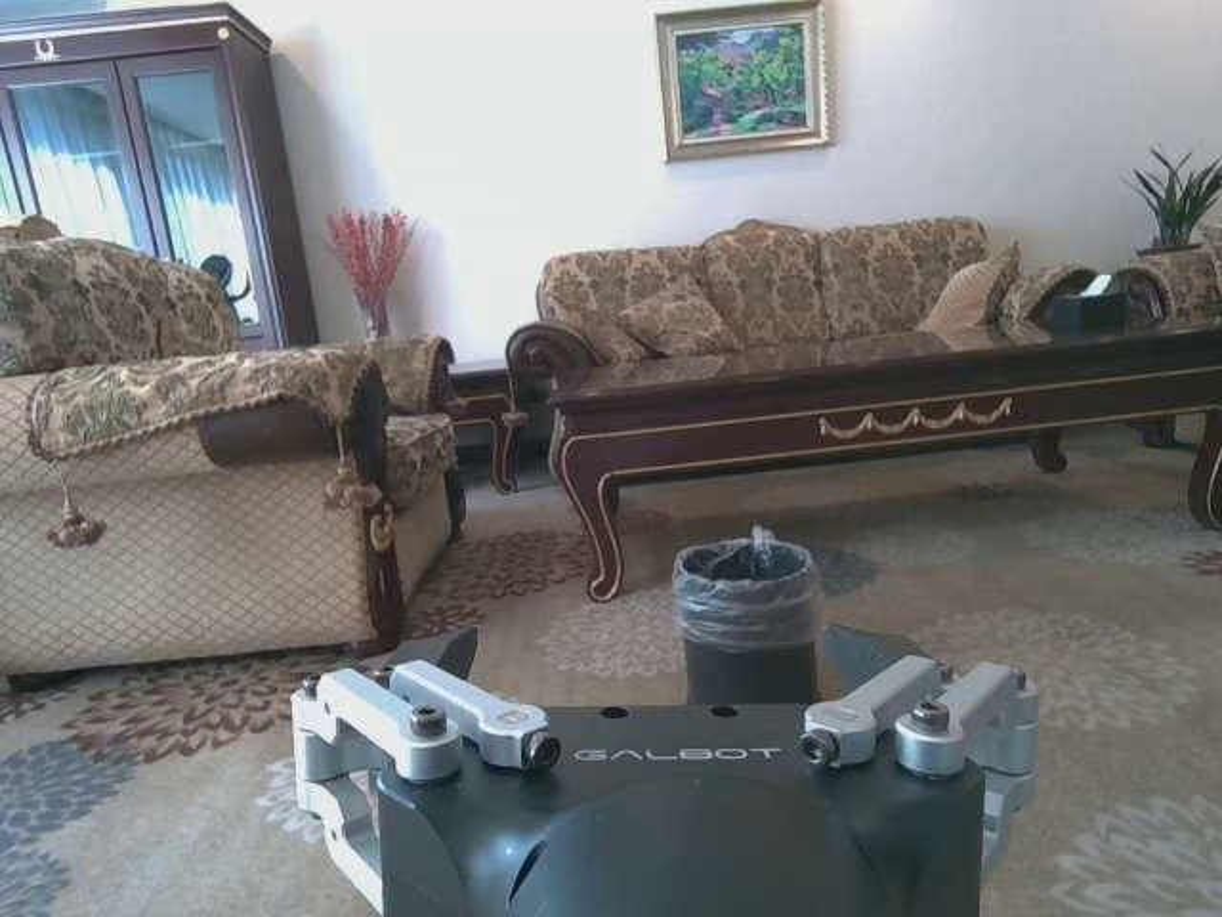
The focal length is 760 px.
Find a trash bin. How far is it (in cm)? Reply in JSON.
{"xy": [745, 591], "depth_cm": 112.8}
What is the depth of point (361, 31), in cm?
345.1
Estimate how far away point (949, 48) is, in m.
3.520
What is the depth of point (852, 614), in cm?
160.2
